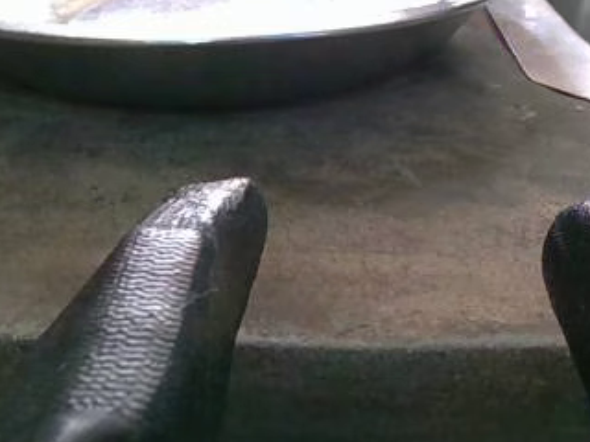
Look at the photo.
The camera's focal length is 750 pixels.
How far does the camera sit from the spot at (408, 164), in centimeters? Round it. Approx. 16 cm
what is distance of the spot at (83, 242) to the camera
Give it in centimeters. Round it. Approx. 14 cm
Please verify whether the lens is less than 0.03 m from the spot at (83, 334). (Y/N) N
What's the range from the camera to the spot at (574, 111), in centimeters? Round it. Approx. 19 cm
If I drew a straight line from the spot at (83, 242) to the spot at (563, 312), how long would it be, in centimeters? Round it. Approx. 8 cm
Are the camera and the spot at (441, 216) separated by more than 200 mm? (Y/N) N
